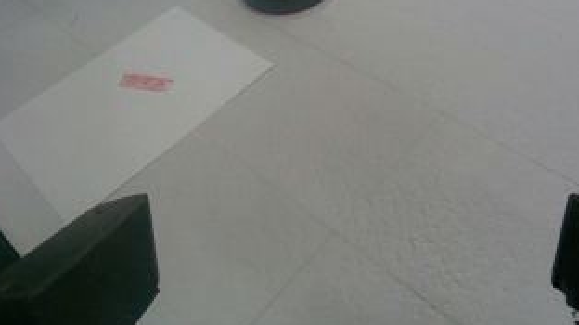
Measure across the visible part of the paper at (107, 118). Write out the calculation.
Physical size ≈ 14.5 cm
Endpoints: (30, 176), (220, 34)
Apparent size = √((220 - 30)² + (176 - 34)²) = 237 px
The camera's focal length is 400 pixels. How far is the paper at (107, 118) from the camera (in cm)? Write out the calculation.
Distance = focal length · physical size / apparent size = 400 · 14.5 / 237 = 24.5 cm
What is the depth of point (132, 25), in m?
0.29
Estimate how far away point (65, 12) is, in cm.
30.4
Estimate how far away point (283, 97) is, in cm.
23.8
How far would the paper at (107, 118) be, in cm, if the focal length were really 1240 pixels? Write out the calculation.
Distance = focal length · physical size / apparent size = 1240 · 14.5 / 237 = 75.9 cm
